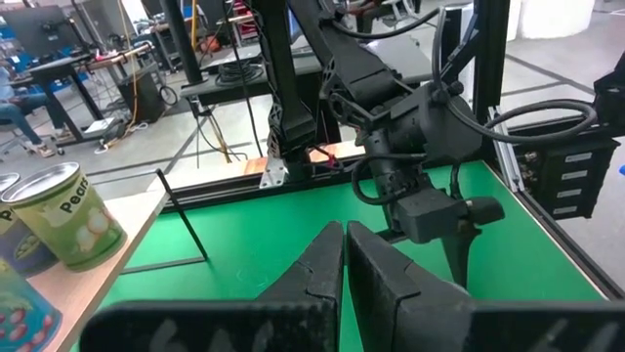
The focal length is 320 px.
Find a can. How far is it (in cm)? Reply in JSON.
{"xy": [53, 199], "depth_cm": 29.1}
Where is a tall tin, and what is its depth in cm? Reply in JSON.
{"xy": [29, 316], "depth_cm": 24.9}
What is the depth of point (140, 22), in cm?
390.4
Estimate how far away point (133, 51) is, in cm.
364.9
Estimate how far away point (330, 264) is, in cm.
7.2
